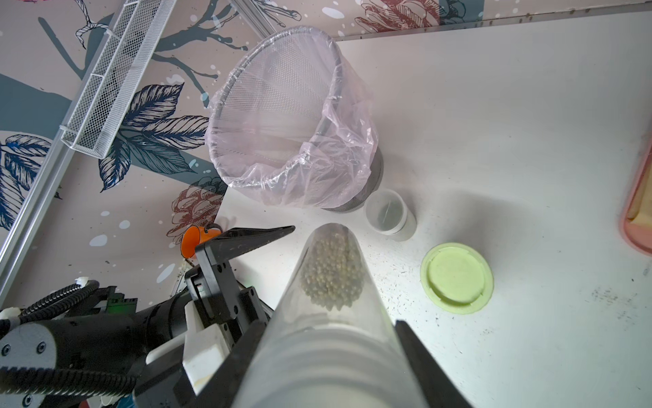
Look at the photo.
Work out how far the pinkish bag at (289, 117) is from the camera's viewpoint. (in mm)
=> 471
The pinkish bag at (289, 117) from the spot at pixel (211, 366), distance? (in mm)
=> 420
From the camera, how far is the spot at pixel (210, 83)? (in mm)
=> 710
